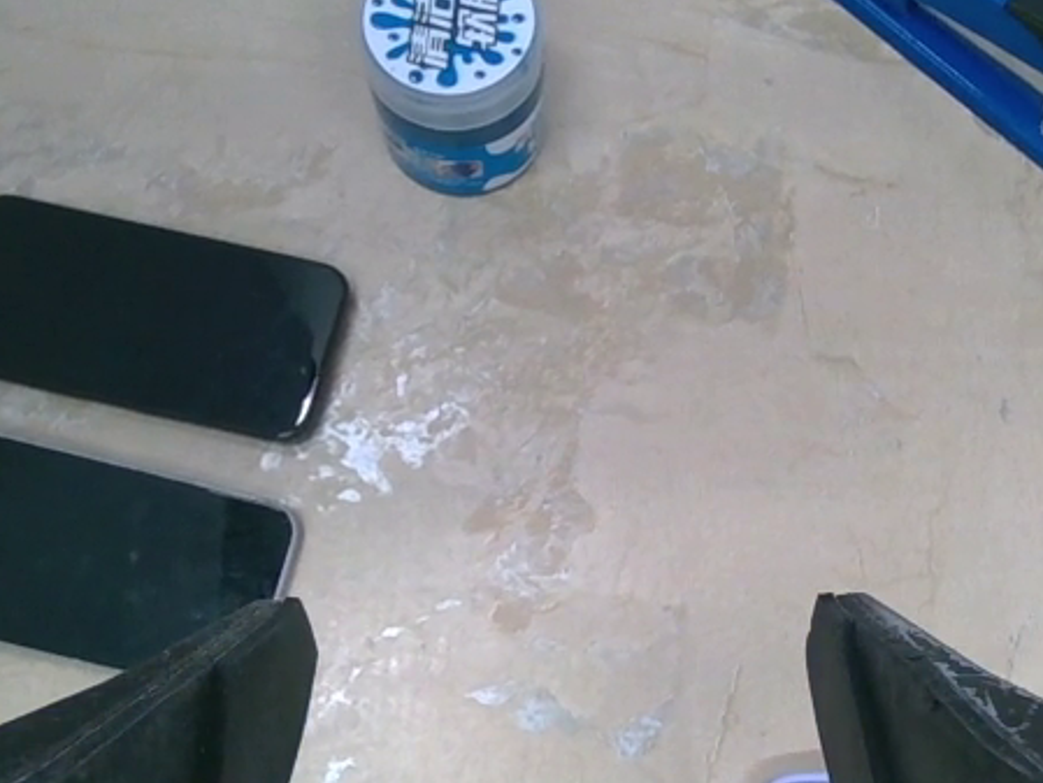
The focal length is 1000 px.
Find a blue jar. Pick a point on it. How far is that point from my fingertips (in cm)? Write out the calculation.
Where the fingertips would meet: at (564, 618), depth ≈ 14.8 cm
Blue jar: at (447, 10), depth ≈ 33.7 cm
Forward = object depth − fingertip depth = 33.7 − 14.8 = 18.9 cm
Right of the fingertips ≈ -5.0 cm
Down from the fingertips ≈ -17.3 cm
Distance = √(forward² + right² + down²) = √(18.9² + (-5.0)² + (-17.3)²) = 26.1 cm
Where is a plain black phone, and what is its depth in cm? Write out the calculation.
Position in the image: (56, 554)
Edge pixels: (47, 651), (95, 461)
Apparent size = √((95 − 47)² + (651 − 461)²) = 196 px
Real size ≈ 6.8 cm
Depth = focal length × real size / apparent size = 1000 × 6.8 / 196 = 34.7 cm
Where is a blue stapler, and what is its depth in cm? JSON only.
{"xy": [1030, 45], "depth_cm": 38.2}
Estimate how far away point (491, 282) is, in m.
0.39
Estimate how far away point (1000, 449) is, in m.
0.39
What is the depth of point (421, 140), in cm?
35.9
